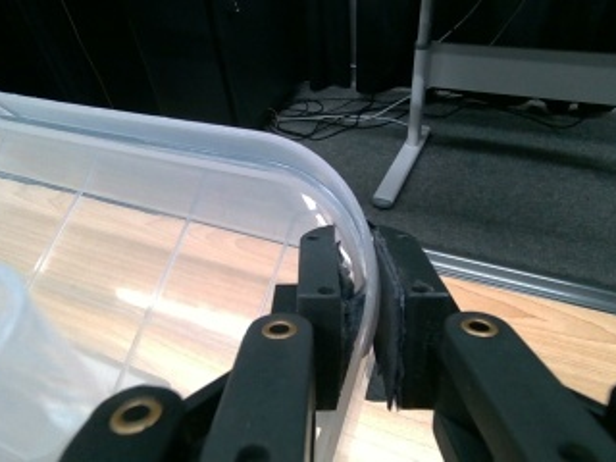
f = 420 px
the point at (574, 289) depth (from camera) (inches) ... 42
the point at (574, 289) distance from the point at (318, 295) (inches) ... 48
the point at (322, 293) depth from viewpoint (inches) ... 3
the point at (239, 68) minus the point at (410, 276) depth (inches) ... 55
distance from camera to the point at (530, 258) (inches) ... 46
